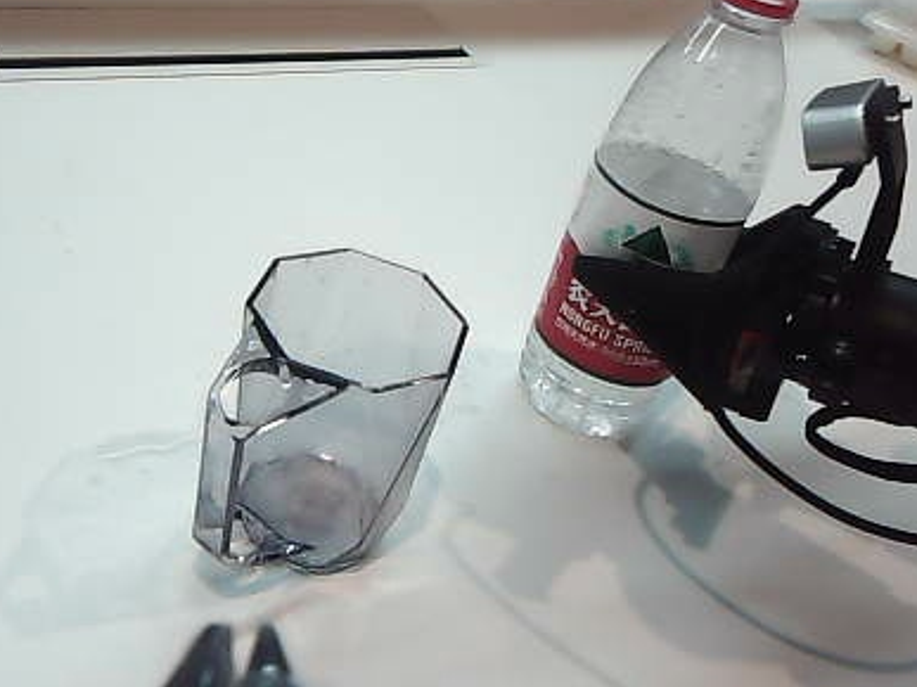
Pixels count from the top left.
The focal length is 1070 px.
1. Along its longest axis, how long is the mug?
12.2 centimetres.
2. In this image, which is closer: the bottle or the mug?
The mug.
